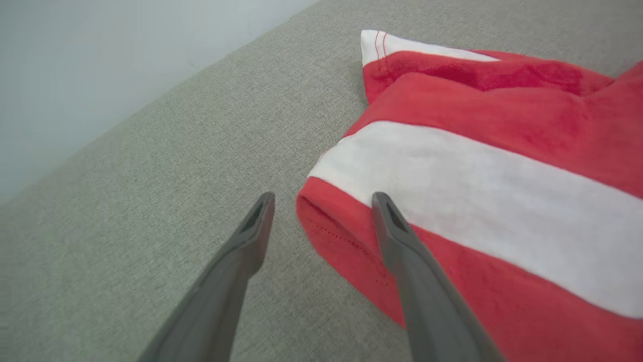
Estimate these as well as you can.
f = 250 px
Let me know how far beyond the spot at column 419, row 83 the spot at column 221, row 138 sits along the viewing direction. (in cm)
2.5 centimeters

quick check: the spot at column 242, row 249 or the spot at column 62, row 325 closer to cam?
the spot at column 242, row 249

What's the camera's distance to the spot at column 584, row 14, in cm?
18.4 centimeters

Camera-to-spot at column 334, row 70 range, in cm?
18.9 centimeters

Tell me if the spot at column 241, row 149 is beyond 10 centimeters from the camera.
yes

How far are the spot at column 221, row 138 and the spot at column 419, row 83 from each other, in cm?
13.2 centimeters

